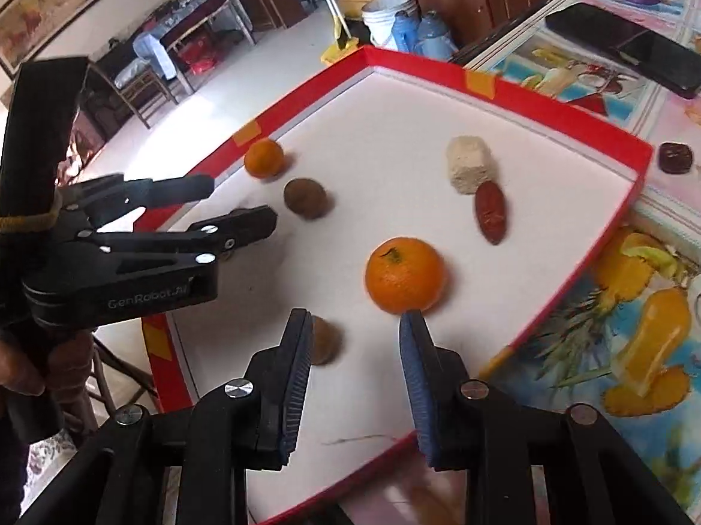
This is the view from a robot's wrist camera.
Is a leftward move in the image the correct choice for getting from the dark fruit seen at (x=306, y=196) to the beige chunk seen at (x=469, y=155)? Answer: no
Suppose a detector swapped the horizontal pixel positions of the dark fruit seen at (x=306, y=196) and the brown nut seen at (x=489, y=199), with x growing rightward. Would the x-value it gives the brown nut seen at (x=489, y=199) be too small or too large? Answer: too small
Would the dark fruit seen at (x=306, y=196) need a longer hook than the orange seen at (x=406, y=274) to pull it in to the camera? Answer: yes
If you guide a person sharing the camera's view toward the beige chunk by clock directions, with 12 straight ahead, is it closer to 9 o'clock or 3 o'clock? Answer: 3 o'clock
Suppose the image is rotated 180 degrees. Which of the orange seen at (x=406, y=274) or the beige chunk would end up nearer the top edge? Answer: the orange
